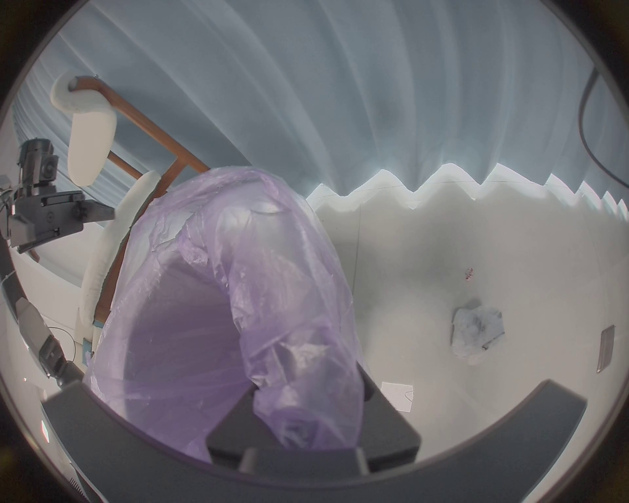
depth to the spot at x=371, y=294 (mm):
387
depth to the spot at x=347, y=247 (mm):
475
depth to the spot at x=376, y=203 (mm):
495
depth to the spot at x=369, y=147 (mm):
411
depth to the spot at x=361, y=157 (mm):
425
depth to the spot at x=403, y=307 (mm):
342
